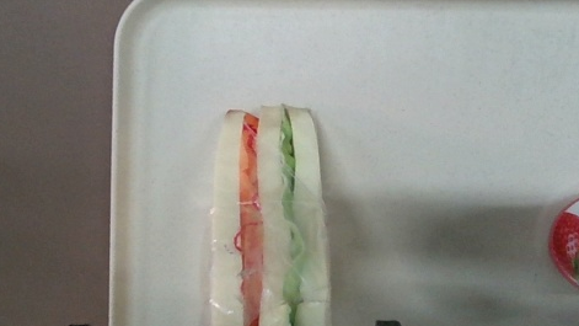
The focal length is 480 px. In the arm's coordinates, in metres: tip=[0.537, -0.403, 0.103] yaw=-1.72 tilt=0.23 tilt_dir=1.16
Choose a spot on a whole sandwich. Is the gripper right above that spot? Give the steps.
Whole sandwich: at (268, 268)
Where the gripper would land: (242, 291)
Gap right in the image ≈ 0.008 m
Gap up in the image ≈ 0.006 m
Image right, in the arm's axes = (cos(yaw), sin(yaw)) = (cos(-1.72), sin(-1.72)) = (-0.149, -0.989)
Image up, in the arm's axes = (-sin(yaw), cos(yaw)) = (0.989, -0.149)
Move = gap right × image right + gap up × image up = 0.008 × (-0.149, -0.989) + 0.006 × (0.989, -0.149) = (0.005, -0.009) m
Target = tip + move = (0.537, -0.403) + (0.005, -0.009) = (0.542, -0.412) m
Length of the move = √(0.005² + (-0.009)²) = 0.010 m
Lined up (within 0.02 m)? 0.010 < 0.02, so yes
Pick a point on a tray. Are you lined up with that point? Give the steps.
Tray: at (461, 86)
Where the gripper would land: (242, 291)
Gap right in the image ≈ 0.090 m
Gap up in the image ≈ 0.076 m
Image right, in the arm's axes = (cos(yaw), sin(yaw)) = (cos(-1.72), sin(-1.72)) = (-0.149, -0.989)
Image up, in the arm's axes = (-sin(yaw), cos(yaw)) = (0.989, -0.149)
Move = gap right × image right + gap up × image up = 0.090 × (-0.149, -0.989) + 0.076 × (0.989, -0.149) = (0.062, -0.100) m
Target = tip + move = (0.537, -0.403) + (0.062, -0.100) = (0.599, -0.503) m
Length of the move = √(0.062² + (-0.100)²) = 0.118 m
Lined up (within 0.02 m)? 0.118 ≥ 0.02, so no
